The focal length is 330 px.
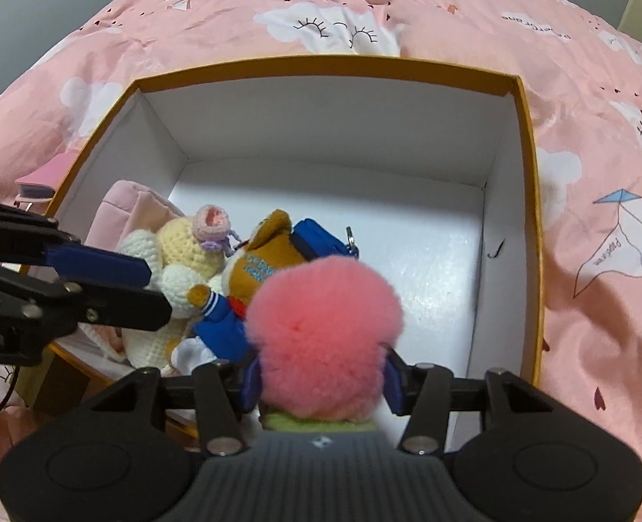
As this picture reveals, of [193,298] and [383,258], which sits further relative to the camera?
[383,258]

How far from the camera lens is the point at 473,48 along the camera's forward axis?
0.278 meters

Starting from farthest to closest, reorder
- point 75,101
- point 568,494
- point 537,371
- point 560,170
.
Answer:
point 75,101, point 560,170, point 537,371, point 568,494

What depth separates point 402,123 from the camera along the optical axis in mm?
226

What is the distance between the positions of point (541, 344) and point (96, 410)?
0.462 feet

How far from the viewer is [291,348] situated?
0.113 m

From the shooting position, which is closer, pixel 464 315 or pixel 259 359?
pixel 259 359

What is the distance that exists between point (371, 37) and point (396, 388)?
44.0cm

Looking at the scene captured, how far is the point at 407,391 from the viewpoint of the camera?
9.3cm

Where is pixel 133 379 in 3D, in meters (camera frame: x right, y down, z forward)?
(-0.053, 0.033, 0.079)

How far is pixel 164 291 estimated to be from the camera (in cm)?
18.8

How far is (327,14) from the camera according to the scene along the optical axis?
1.342 feet

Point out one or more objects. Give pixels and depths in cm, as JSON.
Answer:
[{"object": "pink pompom", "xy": [324, 322], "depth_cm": 11.6}, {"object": "bed", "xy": [597, 282], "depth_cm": 15.8}]

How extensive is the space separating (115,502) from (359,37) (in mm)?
497

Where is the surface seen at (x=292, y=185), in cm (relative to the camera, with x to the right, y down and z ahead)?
(-2.5, -6.6, 28.8)

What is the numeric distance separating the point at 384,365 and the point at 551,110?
0.984 ft

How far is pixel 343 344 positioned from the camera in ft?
0.369

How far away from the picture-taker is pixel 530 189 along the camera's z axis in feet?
0.435
